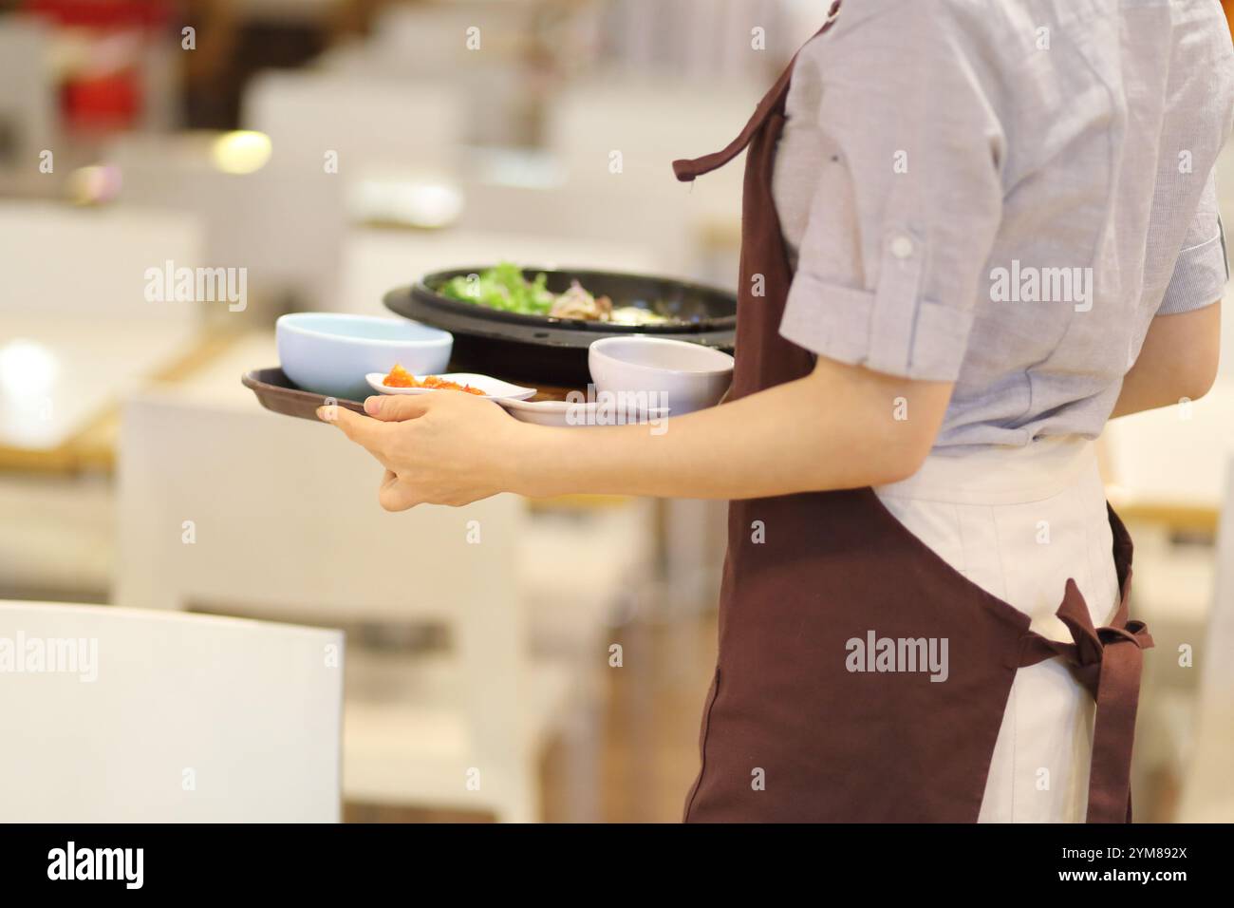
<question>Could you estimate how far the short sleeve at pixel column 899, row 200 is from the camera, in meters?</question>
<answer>1.302 m</answer>
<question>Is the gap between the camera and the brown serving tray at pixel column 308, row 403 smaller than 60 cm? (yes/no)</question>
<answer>No</answer>
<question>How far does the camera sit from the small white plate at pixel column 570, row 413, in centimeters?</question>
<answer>146.4 cm</answer>
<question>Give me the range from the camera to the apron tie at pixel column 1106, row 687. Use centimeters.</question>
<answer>147.3 cm</answer>
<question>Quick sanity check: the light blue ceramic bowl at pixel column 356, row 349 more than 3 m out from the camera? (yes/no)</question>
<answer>No</answer>
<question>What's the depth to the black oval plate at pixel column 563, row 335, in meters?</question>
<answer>1.604 m</answer>
